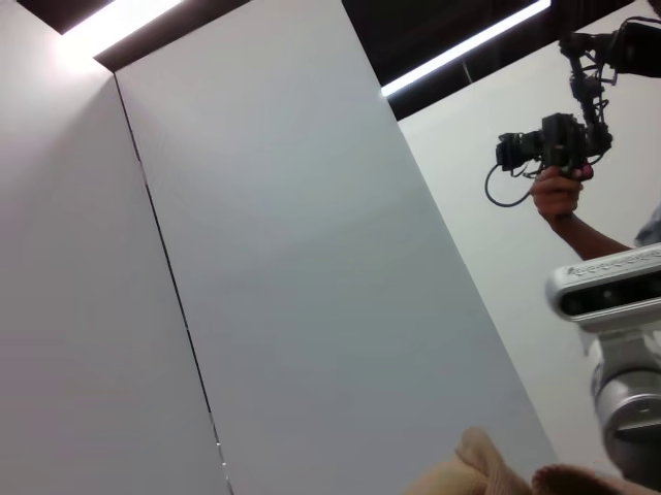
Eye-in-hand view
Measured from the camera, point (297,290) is 89 centimeters away.
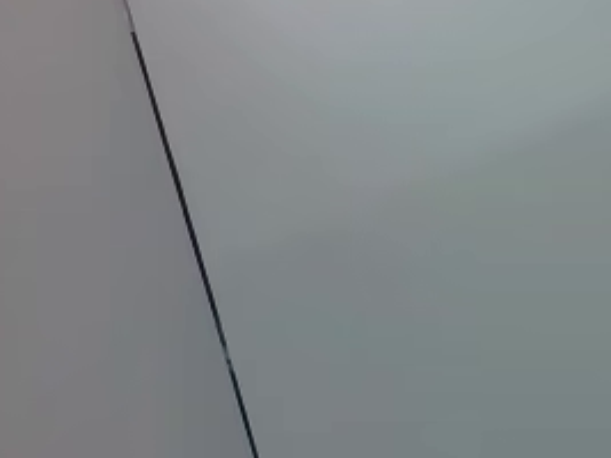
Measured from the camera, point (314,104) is 99 centimeters away.
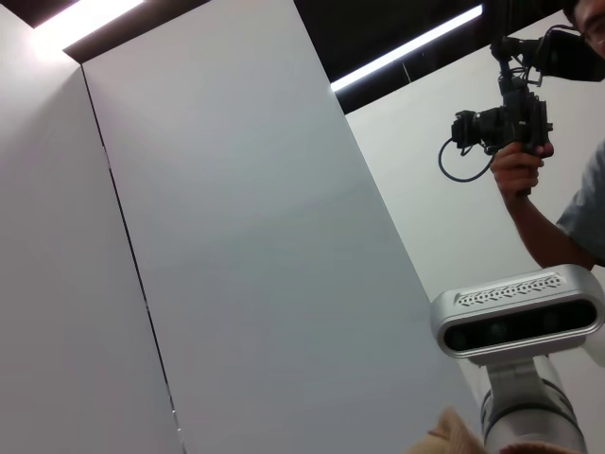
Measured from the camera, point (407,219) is 275 centimeters away.
